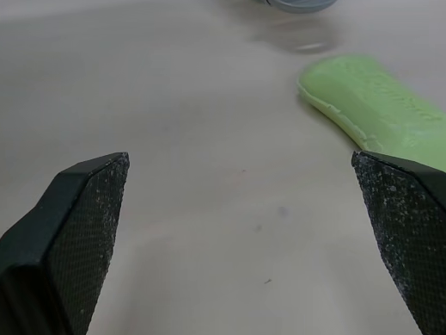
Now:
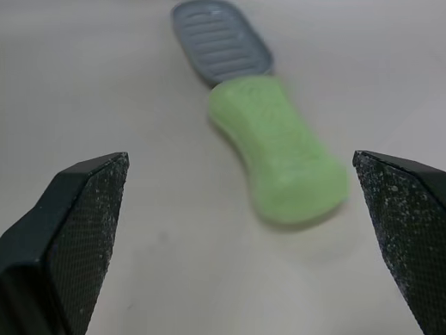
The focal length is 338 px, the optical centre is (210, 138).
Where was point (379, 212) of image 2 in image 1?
on the gripper
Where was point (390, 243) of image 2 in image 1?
on the gripper
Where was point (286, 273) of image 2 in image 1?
hidden
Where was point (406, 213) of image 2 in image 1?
on the gripper
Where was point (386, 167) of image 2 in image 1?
on the gripper
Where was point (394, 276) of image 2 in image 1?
on the gripper
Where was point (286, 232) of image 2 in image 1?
hidden
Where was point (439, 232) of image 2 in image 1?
on the gripper
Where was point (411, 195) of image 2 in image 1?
on the gripper
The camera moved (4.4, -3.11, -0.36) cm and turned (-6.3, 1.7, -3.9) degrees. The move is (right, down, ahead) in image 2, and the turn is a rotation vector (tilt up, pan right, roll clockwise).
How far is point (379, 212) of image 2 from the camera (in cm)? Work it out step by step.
Same point in image 1: it moves with the camera, so can't triangulate
Depth ≈ 9.0 cm
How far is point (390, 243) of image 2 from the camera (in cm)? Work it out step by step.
Same point in image 1: it moves with the camera, so can't triangulate
Depth ≈ 8.4 cm
